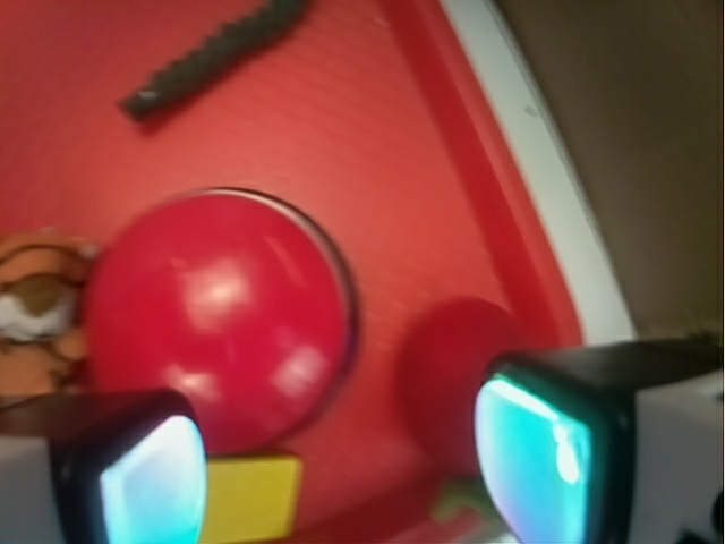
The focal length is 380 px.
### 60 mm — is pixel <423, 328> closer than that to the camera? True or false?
false

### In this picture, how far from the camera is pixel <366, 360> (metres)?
0.138

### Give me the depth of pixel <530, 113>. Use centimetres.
16.9

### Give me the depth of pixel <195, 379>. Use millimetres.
93

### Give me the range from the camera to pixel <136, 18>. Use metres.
0.139

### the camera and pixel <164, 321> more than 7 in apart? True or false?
false

